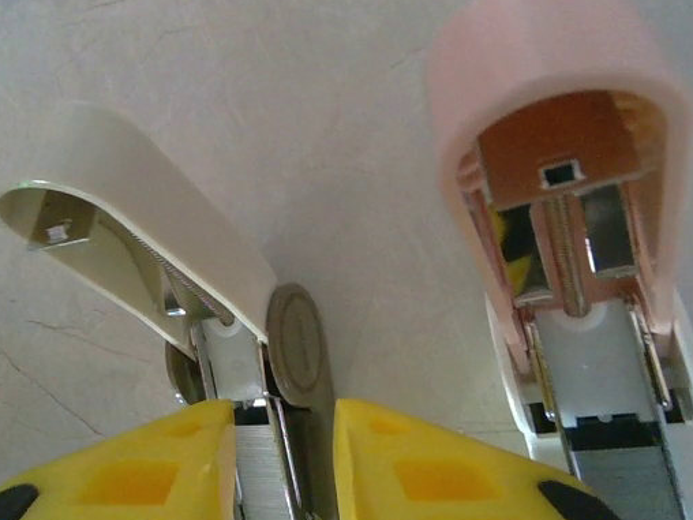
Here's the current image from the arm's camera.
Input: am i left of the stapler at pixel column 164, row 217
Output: No
